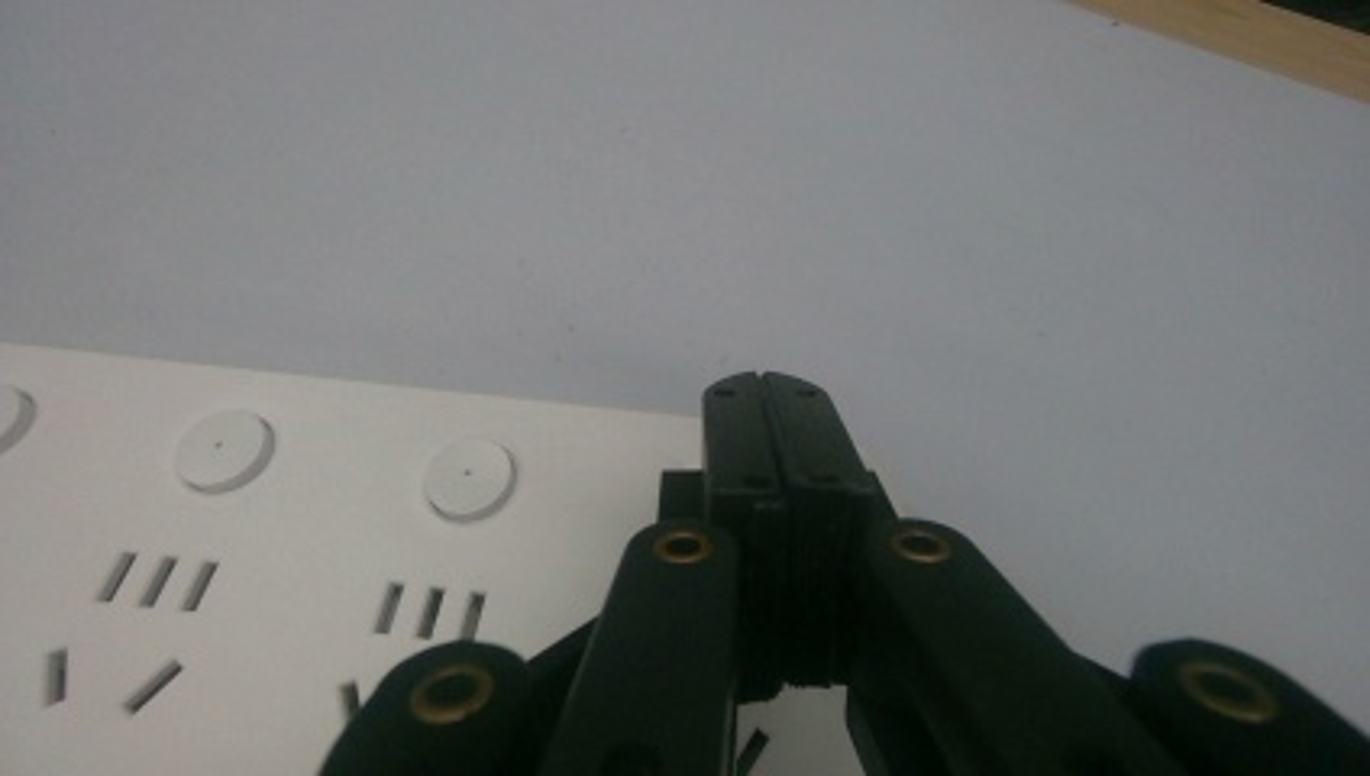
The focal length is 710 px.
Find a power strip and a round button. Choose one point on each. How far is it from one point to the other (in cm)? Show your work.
Power strip: pixel (295, 551), depth ≈ 10.8 cm
Round button: pixel (470, 483), depth ≈ 11.4 cm
Gap in the image plane ≈ 2.7 cm
Depth gap = 11.4 − 10.8 = 0.6 cm
Distance = √(gap in the image plane² + depth gap²) = √(2.7² + 0.6²) = 2.8 cm
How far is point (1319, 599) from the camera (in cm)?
14.4
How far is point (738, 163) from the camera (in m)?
0.21
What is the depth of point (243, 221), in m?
0.19
